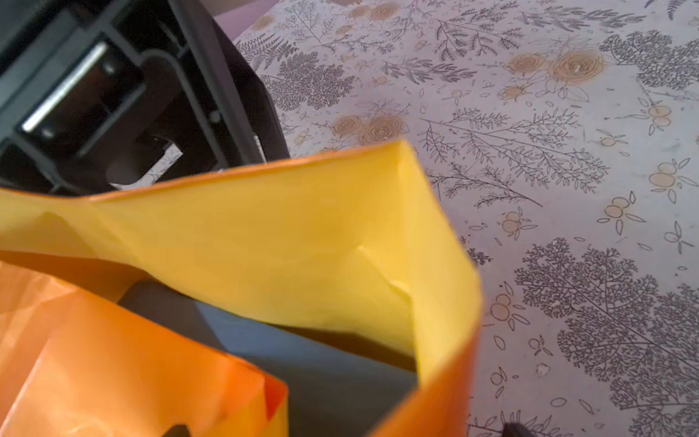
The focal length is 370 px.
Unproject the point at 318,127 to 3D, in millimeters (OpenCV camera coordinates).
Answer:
(-33, -89, 400)

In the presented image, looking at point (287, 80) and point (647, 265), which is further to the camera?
point (287, 80)

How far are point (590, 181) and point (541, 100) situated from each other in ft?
0.296

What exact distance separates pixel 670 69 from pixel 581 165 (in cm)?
11.1

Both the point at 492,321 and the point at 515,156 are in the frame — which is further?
the point at 515,156

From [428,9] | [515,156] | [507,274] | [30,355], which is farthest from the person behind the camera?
[428,9]

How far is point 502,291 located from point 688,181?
0.134m

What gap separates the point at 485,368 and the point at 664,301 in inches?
3.96

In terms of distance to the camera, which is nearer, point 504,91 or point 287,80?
point 504,91

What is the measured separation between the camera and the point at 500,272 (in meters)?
0.242

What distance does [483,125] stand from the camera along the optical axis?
325 millimetres

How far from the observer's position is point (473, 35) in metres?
0.404

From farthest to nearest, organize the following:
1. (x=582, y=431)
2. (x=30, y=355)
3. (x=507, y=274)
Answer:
(x=507, y=274) → (x=582, y=431) → (x=30, y=355)

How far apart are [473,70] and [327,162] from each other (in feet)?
1.109

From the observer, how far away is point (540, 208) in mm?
260

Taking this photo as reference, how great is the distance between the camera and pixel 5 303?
0.107 m

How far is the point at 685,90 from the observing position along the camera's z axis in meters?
0.278

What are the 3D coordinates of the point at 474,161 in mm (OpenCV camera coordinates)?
(100, -42, 303)

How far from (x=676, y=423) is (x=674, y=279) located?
0.073 meters

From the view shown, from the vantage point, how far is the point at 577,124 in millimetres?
292

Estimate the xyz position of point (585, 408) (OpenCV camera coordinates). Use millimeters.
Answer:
(119, 89, 185)

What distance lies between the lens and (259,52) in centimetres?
55.5

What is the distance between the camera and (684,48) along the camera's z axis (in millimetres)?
301
